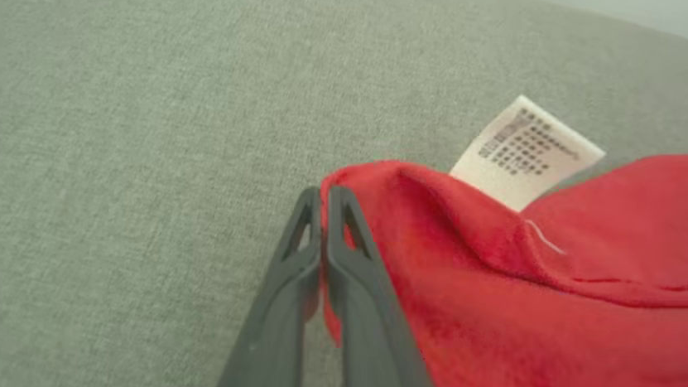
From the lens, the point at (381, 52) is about 20.3 cm away.
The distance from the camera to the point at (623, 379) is 12.8 cm.
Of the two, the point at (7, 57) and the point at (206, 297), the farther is the point at (7, 57).
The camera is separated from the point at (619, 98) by 21.3 cm.
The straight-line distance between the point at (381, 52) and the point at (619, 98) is 12.6 cm.
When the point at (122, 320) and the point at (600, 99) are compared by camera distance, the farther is the point at (600, 99).
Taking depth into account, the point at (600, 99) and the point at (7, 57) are 28.8 cm apart.
